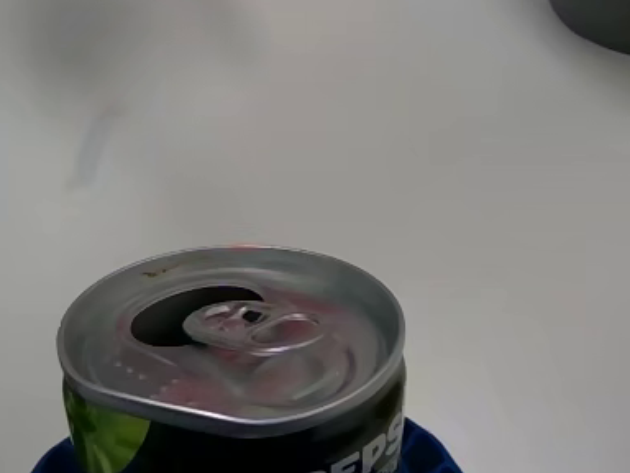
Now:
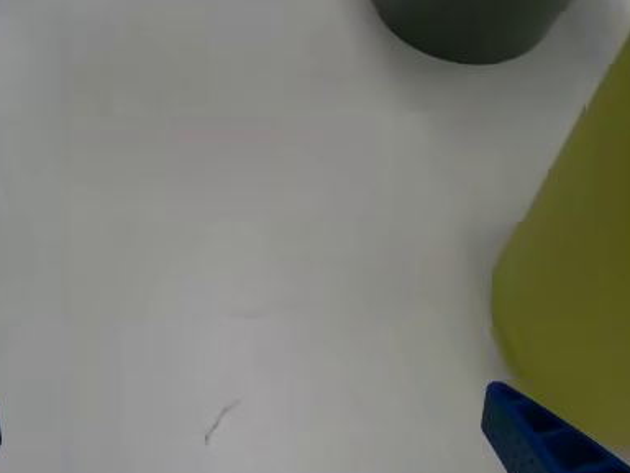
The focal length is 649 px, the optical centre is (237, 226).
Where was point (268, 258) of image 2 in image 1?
[602, 417]
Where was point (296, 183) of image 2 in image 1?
[583, 289]
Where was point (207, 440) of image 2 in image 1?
out of view
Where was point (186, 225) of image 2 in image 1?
[452, 397]
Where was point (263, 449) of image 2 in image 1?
out of view
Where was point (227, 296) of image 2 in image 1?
out of view
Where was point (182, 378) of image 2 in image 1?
out of view
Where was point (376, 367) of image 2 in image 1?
out of view
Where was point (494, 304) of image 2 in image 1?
out of view
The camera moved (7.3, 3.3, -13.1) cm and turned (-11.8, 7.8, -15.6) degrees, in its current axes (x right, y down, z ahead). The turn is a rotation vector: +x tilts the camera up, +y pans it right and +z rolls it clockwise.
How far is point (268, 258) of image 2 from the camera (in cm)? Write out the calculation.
Same point in image 1: (602, 417)
Lens distortion: small
Corrected for the turn = (602, 417) rotated by (11.8, -7.8, 15.6) degrees = (440, 342)
Shift in x = 440 − 268 = 172 px
Pixels from centre = 440 − 237 = 203 px
Depth = (focal length × move right − pixels from centre × move ahead) / shift = (649 × 7.3 − 203 × (-13.1)) / 172 = (4737.7 − (-2659.3)) / 172 = 7397 / 172 = 43.0 cm
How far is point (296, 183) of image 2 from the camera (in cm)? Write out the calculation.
Same point in image 1: (583, 289)
Lens distortion: small
Corrected for the turn = (583, 289) rotated by (11.8, -7.8, 15.6) degrees = (464, 230)
Shift in x = 464 − 296 = 168 px
Pixels from centre = 464 − 237 = 227 px
Depth = (focal length × move right − pixels from centre × move ahead) / shift = (649 × 7.3 − 227 × (-13.1)) / 168 = (4737.7 − (-2973.7)) / 168 = 7711.4 / 168 = 45.9 cm
